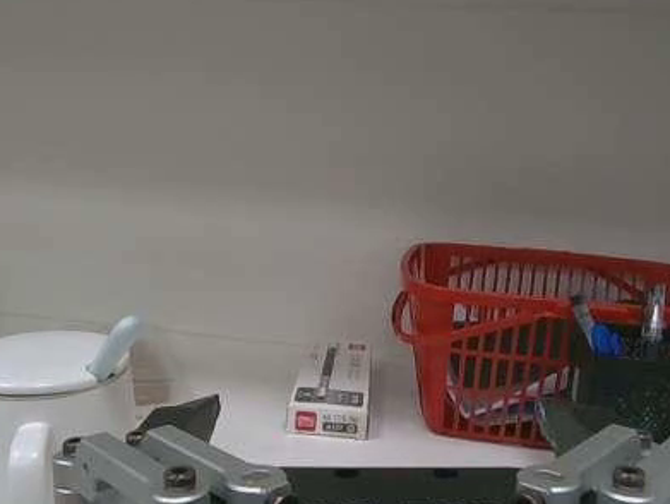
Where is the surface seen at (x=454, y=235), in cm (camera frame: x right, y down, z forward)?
(11.2, -1.5, 62.4)

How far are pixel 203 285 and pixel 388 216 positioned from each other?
7.74 inches

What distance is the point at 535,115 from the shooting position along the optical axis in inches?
23.34

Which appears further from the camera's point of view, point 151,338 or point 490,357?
point 151,338

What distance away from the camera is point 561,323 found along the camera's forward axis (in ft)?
1.46

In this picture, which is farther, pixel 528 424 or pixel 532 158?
pixel 532 158

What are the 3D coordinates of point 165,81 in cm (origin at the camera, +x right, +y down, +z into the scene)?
(-16.0, -16.1, 63.6)

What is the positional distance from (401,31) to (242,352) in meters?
0.33

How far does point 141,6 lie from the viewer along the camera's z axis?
0.63m

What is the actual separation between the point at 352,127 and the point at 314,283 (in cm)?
15.3

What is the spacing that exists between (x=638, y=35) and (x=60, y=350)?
0.52m

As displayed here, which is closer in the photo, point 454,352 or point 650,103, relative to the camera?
point 454,352

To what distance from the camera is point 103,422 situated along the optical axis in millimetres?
331

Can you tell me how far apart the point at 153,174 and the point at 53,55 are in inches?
5.79

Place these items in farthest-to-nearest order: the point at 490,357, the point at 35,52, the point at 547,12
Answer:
1. the point at 35,52
2. the point at 547,12
3. the point at 490,357

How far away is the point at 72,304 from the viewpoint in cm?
69.4

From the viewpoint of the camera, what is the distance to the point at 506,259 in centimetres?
60.9

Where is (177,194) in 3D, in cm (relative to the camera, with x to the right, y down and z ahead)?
(-15.3, -5.6, 65.5)

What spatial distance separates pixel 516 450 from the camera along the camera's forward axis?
0.48 m

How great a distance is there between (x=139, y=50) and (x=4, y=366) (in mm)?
394

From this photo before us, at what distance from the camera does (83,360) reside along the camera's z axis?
33.9 cm

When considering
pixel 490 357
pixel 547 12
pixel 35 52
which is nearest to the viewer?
pixel 490 357

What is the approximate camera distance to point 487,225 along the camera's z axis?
0.62 metres
